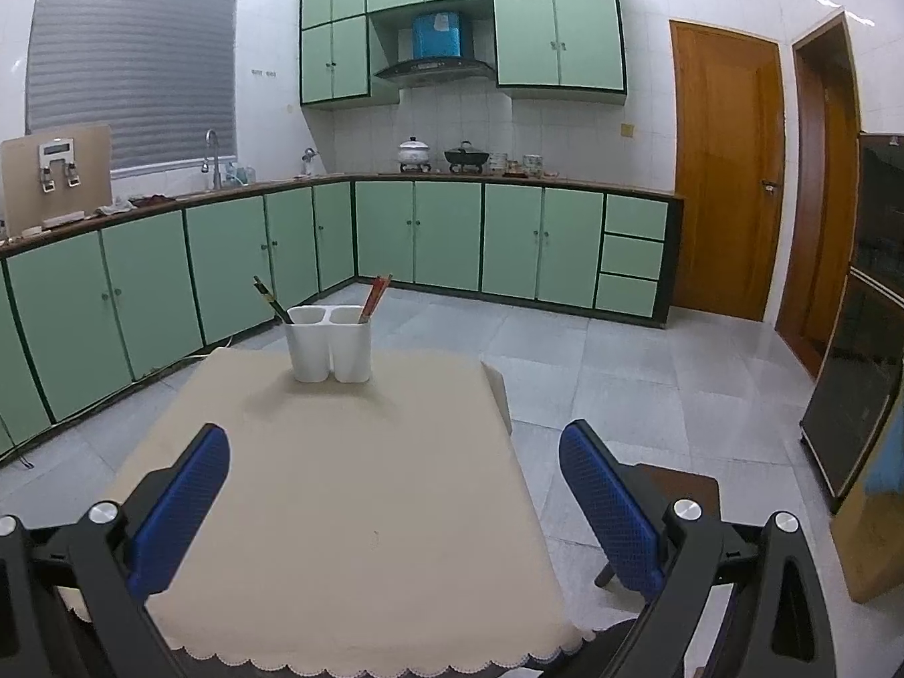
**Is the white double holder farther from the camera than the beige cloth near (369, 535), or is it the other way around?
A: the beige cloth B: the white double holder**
B

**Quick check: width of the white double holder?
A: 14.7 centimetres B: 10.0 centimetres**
A

